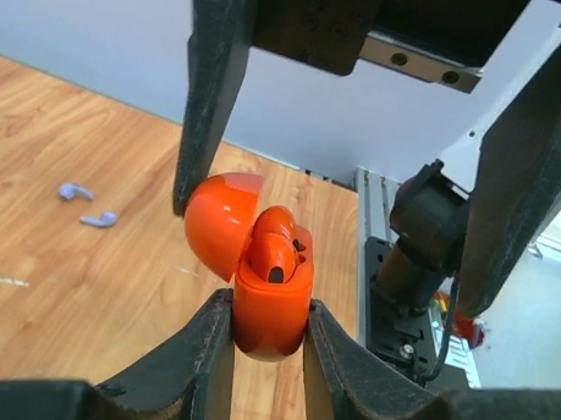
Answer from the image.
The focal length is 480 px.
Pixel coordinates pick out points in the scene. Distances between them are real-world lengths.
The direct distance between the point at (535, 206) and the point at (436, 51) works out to 7.2 cm.
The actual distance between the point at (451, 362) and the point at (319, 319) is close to 40.6 cm.
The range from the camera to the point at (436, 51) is 17.2 cm.
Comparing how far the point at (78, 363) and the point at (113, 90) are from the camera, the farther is the point at (113, 90).
